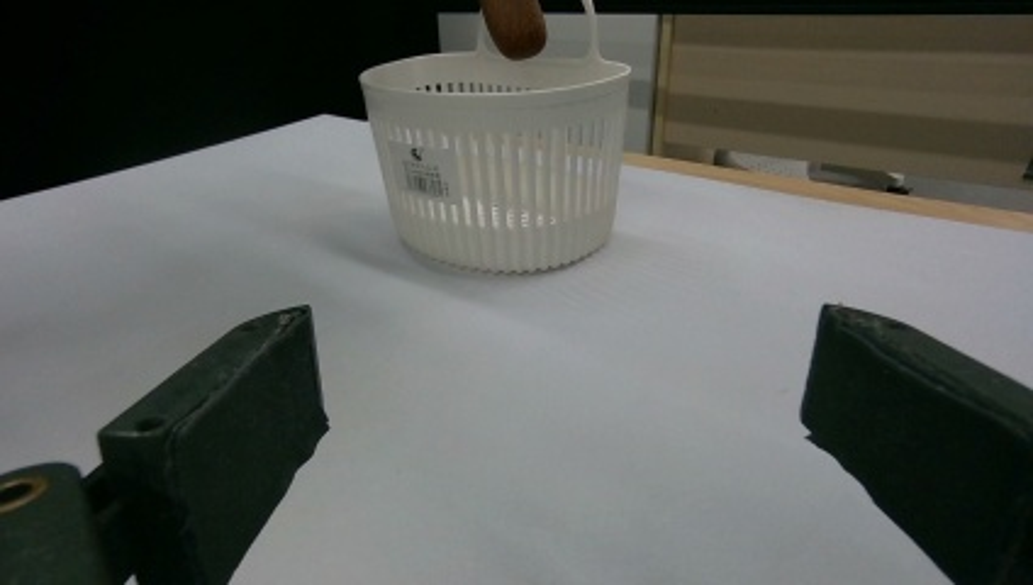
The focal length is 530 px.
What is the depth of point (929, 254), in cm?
30.4
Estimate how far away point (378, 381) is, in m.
0.232
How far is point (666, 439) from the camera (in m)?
0.196
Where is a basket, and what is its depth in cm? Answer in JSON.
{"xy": [495, 127], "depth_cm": 25.6}
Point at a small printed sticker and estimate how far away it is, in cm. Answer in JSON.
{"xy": [425, 164], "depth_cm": 27.9}
